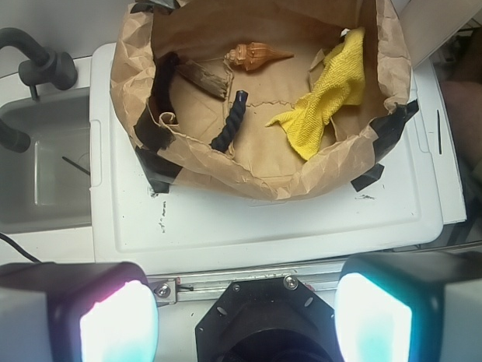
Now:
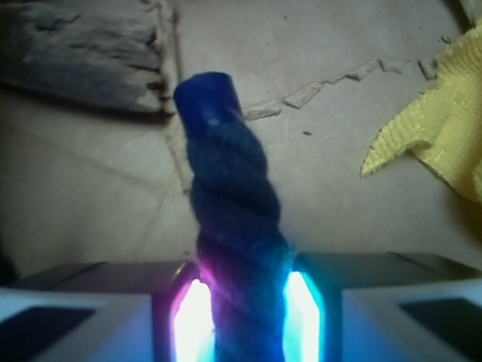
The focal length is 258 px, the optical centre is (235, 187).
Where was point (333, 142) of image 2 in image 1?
[258, 117]
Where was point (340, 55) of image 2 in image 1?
[268, 99]
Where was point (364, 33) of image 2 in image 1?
[276, 95]
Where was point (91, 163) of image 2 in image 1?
[203, 103]
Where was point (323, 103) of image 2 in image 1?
[259, 108]
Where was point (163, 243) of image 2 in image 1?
[212, 125]
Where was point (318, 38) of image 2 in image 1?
[264, 93]
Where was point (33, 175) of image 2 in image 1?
[188, 100]
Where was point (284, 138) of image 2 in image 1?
[247, 113]
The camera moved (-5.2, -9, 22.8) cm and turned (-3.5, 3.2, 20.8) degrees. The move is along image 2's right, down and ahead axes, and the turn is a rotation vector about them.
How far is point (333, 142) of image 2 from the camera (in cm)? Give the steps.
Match in image 1: (258, 117)
Lens distortion: small
Corrected for the turn = (258, 117) rotated by (3.5, -3.2, -20.8) degrees = (214, 99)
Disparity in x = 214 − 333 = -119 px
Pixels from centre = 214 − 235 = -21 px
Depth = (focal length × move right − pixels from centre × move ahead) / disparity = (258 × (-5.2) − (-21) × 22.8) / (-119) = (-1341.6 − (-478.8)) / (-119) = -862.8 / (-119) = 7.3 cm
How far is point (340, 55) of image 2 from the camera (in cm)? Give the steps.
Match in image 1: (268, 99)
Lens distortion: small
Corrected for the turn = (268, 99) rotated by (3.5, -3.2, -20.8) degrees = (217, 78)
Disparity in x = 217 − 340 = -123 px
Pixels from centre = 217 − 235 = -18 px
Depth = (focal length × move right − pixels from centre × move ahead) / disparity = (258 × (-5.2) − (-18) × 22.8) / (-123) = (-1341.6 − (-410.4)) / (-123) = -931.2 / (-123) = 7.6 cm
